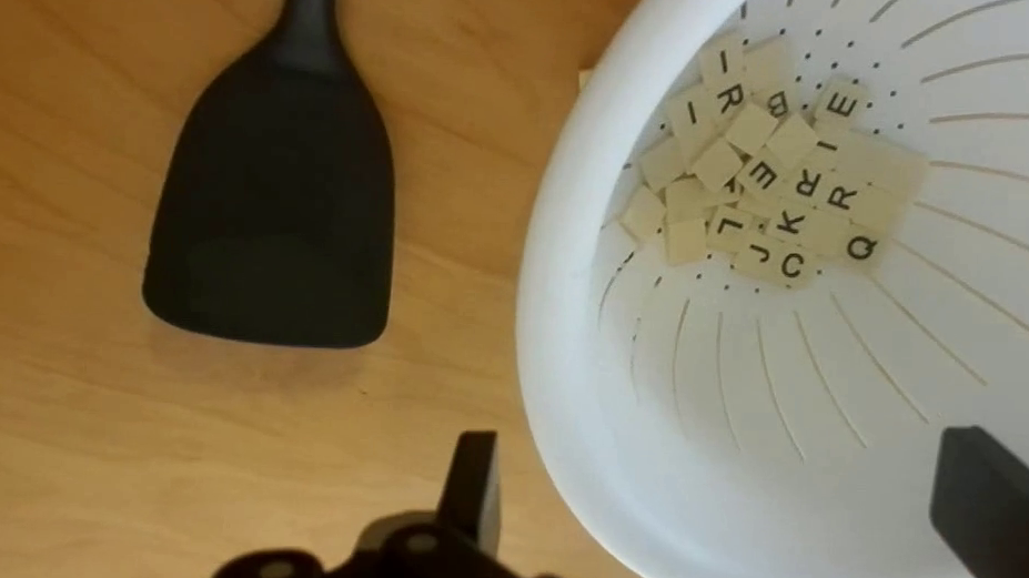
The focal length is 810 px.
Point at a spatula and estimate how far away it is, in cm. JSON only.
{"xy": [280, 216], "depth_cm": 32.5}
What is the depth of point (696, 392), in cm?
37.0
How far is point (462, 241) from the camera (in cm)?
37.6
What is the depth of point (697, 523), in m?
0.30
